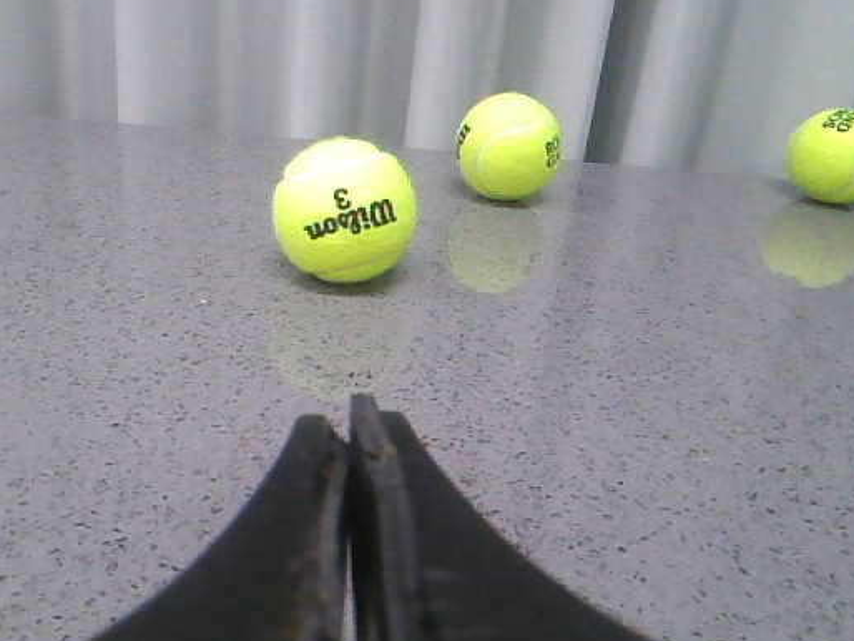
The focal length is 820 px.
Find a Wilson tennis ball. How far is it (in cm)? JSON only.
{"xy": [344, 211], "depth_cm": 34.9}
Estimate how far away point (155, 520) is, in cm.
22.8
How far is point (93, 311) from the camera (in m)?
0.345
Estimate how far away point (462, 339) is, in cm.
34.4
